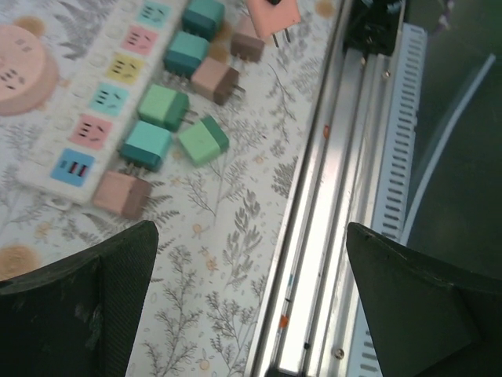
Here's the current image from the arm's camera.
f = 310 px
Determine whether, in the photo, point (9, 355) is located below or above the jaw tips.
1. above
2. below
2.
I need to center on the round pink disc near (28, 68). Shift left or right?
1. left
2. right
1.
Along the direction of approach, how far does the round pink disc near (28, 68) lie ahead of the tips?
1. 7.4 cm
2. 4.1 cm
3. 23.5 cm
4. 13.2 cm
3.
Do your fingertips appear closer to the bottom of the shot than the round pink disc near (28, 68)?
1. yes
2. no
1.
